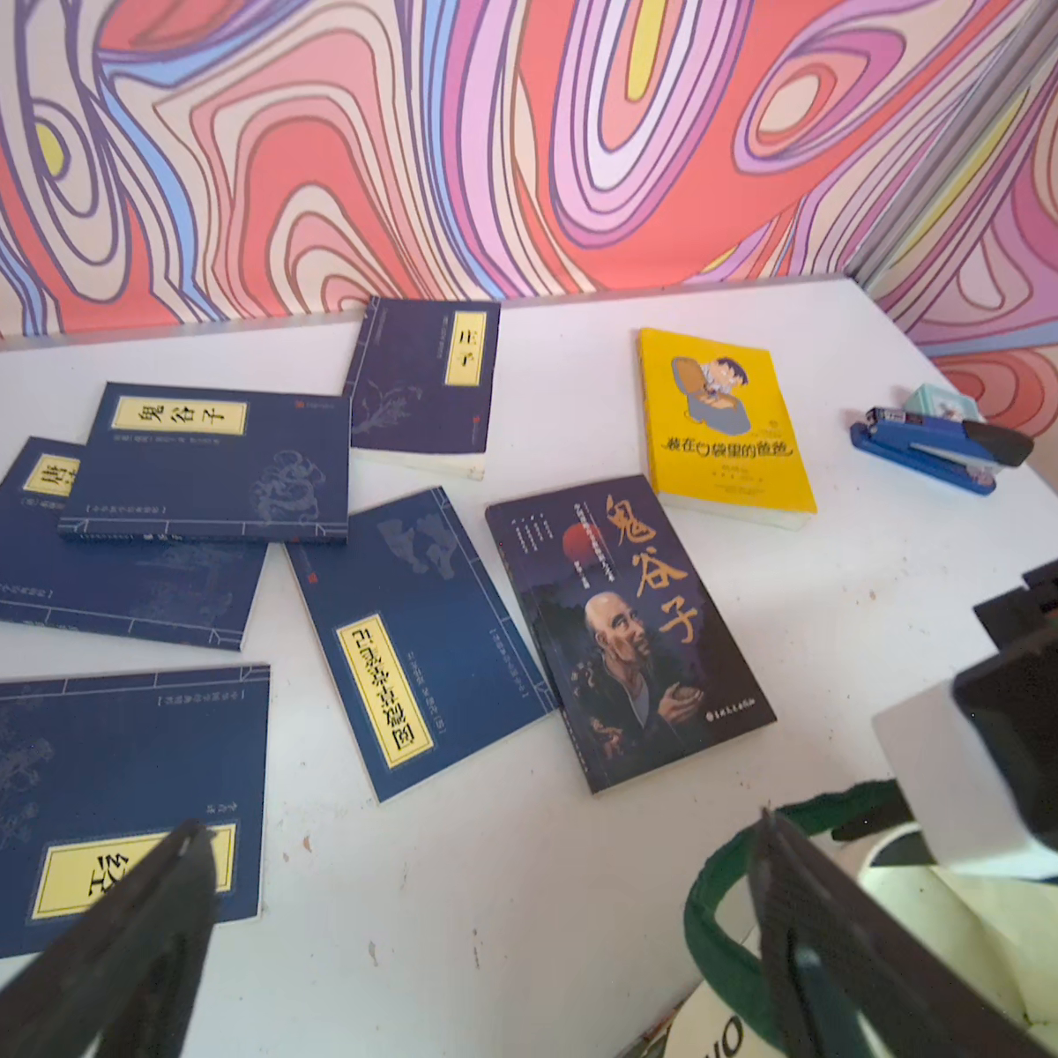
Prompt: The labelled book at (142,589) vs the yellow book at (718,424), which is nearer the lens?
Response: the labelled book

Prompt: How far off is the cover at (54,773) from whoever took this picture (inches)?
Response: 13.0 in

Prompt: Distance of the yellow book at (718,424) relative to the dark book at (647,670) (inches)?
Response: 10.2 in

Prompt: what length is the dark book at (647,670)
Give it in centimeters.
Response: 21.2 cm

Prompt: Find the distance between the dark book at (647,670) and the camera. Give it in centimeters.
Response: 43.0 cm

